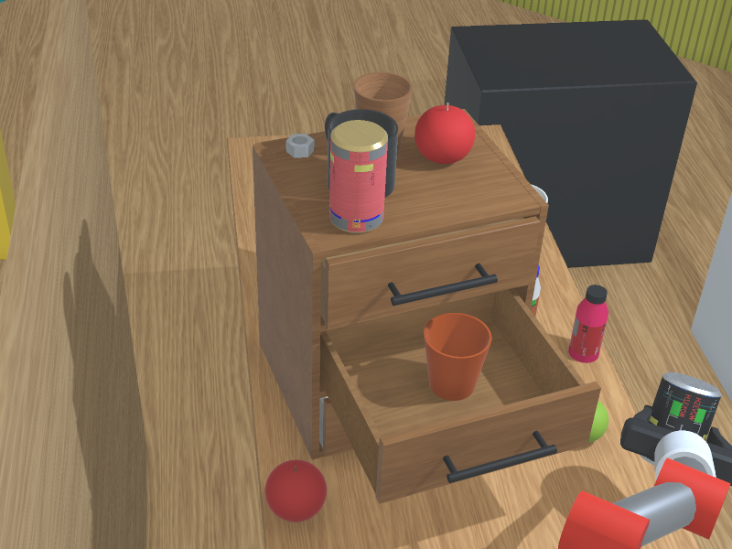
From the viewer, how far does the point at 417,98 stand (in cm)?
404.7

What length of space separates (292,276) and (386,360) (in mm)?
184

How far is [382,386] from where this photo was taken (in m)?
1.420

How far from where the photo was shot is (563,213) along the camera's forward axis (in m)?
3.136

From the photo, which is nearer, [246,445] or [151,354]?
[246,445]

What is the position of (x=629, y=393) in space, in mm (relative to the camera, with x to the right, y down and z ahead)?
(699, 316, 2865)

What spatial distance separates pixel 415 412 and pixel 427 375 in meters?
0.070

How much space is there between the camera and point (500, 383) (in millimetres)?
1432

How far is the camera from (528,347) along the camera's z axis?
1.435 metres

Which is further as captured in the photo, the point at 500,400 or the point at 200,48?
the point at 200,48

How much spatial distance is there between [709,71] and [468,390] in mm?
3287

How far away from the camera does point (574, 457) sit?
1508 millimetres

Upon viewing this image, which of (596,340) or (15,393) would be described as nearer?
(15,393)

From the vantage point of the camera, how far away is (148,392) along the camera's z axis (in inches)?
110.48

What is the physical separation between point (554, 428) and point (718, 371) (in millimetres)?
1760

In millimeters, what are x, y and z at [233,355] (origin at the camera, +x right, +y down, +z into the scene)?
(-358, 219, 2927)

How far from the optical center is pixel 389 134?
4.462 feet
